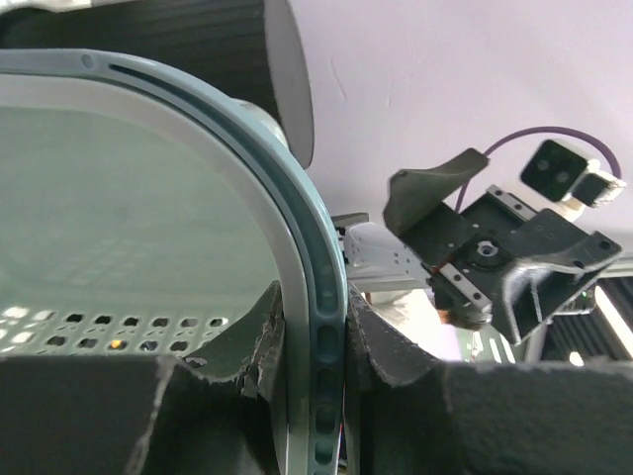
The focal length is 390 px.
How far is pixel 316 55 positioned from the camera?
561 mm

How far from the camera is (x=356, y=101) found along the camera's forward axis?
23.43 inches

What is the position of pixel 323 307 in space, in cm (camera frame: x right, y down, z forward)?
(0.2, 1.8, 10.7)

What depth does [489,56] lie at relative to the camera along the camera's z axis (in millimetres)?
544

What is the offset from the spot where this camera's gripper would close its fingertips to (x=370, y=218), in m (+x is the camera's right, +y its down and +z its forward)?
(0.099, -0.061, 0.568)

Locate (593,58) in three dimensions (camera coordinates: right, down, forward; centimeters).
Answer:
(38.5, -25.4, 53.3)

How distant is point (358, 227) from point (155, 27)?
361 millimetres

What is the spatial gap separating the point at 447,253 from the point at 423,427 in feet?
0.92

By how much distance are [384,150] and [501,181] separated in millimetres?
206

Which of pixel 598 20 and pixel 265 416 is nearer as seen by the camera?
pixel 265 416

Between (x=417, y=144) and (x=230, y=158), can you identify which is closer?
(x=230, y=158)

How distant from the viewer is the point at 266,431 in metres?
0.07

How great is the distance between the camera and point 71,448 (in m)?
0.03

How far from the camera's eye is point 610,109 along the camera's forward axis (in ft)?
1.87

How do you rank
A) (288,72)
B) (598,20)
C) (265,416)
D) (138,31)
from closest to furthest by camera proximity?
(265,416)
(138,31)
(288,72)
(598,20)

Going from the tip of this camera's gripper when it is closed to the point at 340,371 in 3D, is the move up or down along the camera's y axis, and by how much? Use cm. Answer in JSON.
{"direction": "down", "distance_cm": 1.9}

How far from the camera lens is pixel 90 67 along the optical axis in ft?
0.31

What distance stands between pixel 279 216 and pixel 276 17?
0.34 metres

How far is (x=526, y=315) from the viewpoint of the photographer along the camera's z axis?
0.25m

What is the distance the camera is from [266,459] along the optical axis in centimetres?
7.7

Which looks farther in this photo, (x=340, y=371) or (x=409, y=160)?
(x=409, y=160)

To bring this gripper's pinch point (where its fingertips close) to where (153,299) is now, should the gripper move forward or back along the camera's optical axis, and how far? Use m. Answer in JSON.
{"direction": "forward", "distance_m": 0.068}

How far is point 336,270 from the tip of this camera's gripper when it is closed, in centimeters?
4.6

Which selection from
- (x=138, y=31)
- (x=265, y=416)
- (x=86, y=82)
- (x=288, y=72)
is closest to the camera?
(x=265, y=416)

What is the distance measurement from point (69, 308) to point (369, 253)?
0.40m

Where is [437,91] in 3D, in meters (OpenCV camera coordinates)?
(0.180, -0.224, 0.577)

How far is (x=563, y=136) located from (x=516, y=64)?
14.2 cm
